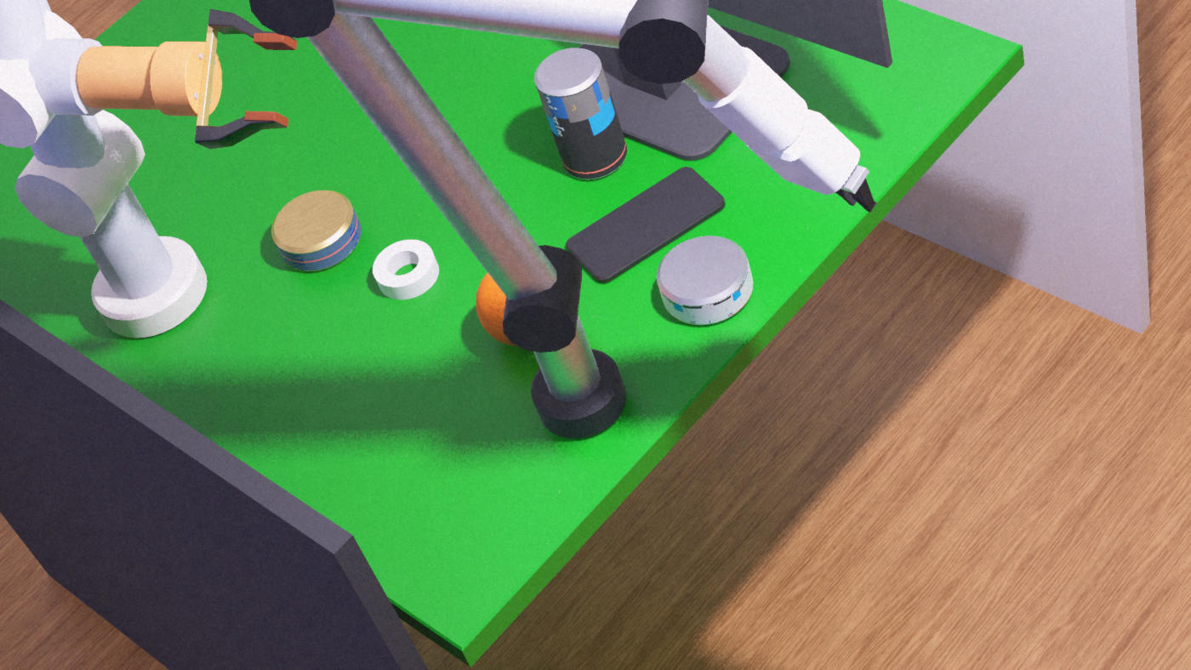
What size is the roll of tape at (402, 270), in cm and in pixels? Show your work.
Real size: about 6.0 cm
Edge pixels: (376, 282), (434, 257)
Size in pixels = sqrt((434 - 376)^2 + (282 - 257)^2) = 63 px
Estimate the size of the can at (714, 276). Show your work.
Real size: about 8.4 cm
Edge pixels: (661, 295), (749, 265)
Size in pixels = sqrt((749 - 661)^2 + (295 - 265)^2) = 93 px
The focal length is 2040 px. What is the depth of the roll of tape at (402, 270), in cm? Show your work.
Distance = focal length * real size / size in pixels = 2040 * 6.0 / 63 = 194.3 cm
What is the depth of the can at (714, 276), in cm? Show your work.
Distance = focal length * real size / size in pixels = 2040 * 8.4 / 93 = 184.3 cm
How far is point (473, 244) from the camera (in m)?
1.644
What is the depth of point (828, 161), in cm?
152.6
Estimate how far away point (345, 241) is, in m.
2.010
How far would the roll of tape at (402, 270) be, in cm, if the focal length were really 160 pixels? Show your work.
Distance = focal length * real size / size in pixels = 160 * 6.0 / 63 = 15.2 cm
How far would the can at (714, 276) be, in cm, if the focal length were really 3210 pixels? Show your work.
Distance = focal length * real size / size in pixels = 3210 * 8.4 / 93 = 289.9 cm
